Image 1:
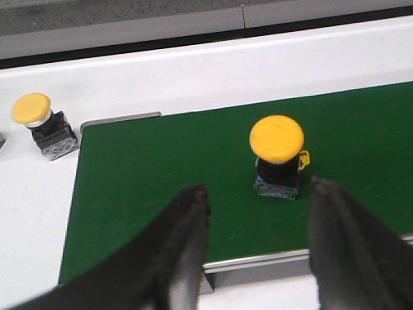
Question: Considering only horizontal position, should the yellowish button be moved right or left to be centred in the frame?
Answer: left

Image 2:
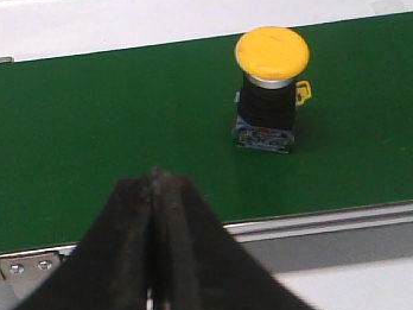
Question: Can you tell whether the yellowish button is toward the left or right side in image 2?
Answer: right

